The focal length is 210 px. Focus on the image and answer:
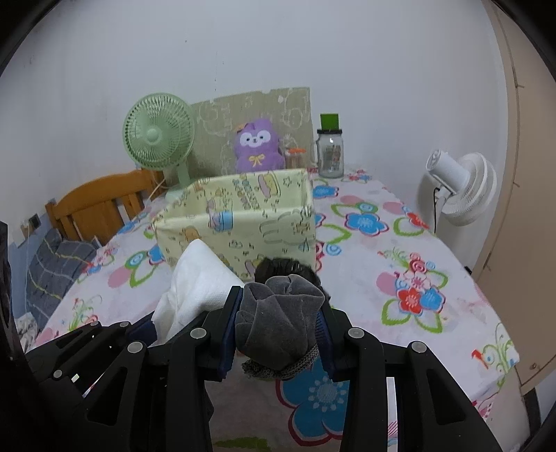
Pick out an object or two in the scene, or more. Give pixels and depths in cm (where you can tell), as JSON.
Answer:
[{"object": "white fan", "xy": [459, 188]}, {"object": "crinkled black plastic bag", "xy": [288, 269]}, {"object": "flower-printed tablecloth", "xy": [400, 250], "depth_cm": 28.1}]

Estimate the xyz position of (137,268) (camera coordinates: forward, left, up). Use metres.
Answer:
(0.317, 0.244, -0.053)

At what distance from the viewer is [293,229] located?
0.712ft

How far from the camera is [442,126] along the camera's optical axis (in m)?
0.563

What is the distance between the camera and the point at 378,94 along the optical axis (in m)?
0.544

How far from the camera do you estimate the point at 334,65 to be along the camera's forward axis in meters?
0.504

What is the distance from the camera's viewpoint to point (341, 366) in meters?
0.063

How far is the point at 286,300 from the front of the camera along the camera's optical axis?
9.4 cm

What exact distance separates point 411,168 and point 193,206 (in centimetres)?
77.7

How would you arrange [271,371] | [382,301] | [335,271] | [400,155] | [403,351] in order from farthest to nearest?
[400,155] > [335,271] > [382,301] > [271,371] > [403,351]

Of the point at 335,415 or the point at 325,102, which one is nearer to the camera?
the point at 335,415

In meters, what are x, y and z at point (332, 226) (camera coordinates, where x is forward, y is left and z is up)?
(0.360, -0.096, 0.020)

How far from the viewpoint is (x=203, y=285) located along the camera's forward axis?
0.437 ft

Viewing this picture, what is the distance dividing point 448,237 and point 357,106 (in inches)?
32.03

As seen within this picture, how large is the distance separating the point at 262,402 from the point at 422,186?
90.6cm

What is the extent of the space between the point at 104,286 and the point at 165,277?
0.453 feet

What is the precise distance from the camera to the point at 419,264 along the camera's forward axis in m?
0.250

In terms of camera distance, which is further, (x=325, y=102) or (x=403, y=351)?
(x=325, y=102)
